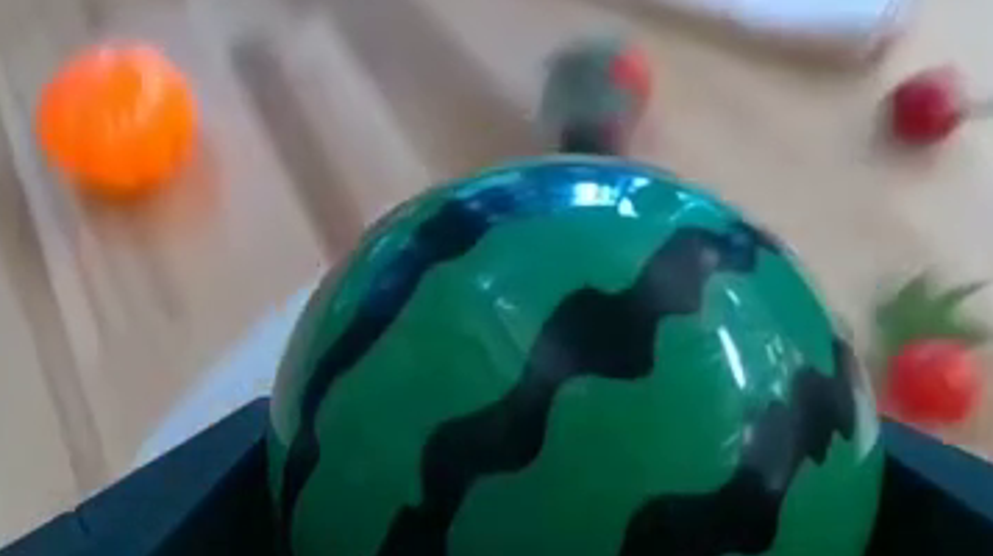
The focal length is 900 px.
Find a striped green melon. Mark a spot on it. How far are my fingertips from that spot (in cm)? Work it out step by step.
Where the fingertips would meet: at (561, 436), depth ≈ 10.9 cm
Striped green melon: at (574, 454), depth ≈ 6.7 cm
Forward = object depth - fingertip depth = 6.7 - 10.9 = -4.2 cm
Right of the fingertips ≈ -0.3 cm
Down from the fingertips ≈ -0.6 cm
Total distance = sqrt(forward^2 + right^2 + down^2) = sqrt((-4.2)^2 + (-0.3)^2 + (-0.6)^2) = 4.3 cm
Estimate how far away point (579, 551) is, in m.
0.067
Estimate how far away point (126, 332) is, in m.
0.288
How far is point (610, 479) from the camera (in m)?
0.067
